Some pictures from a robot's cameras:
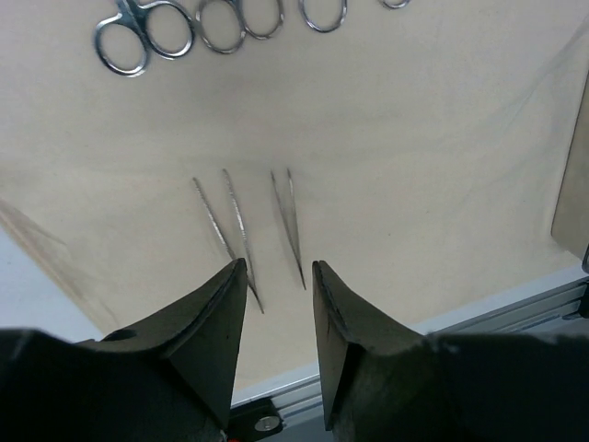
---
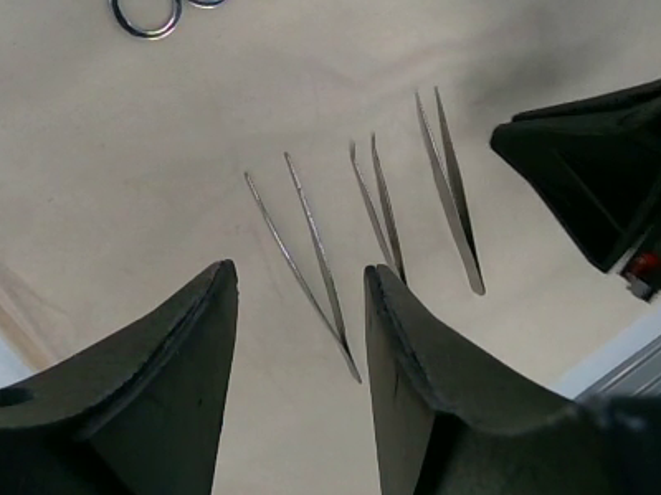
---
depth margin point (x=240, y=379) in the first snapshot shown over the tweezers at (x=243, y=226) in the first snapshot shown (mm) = 104
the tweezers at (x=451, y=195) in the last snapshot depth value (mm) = 346
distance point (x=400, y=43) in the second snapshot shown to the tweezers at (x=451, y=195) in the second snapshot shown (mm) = 88
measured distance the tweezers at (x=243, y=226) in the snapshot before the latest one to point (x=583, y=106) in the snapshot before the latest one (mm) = 281
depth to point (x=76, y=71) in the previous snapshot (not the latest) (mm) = 191
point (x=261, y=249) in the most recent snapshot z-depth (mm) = 308
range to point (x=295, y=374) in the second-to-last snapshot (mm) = 392
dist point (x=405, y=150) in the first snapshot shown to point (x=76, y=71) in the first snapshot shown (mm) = 214
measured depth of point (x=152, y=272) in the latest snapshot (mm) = 288
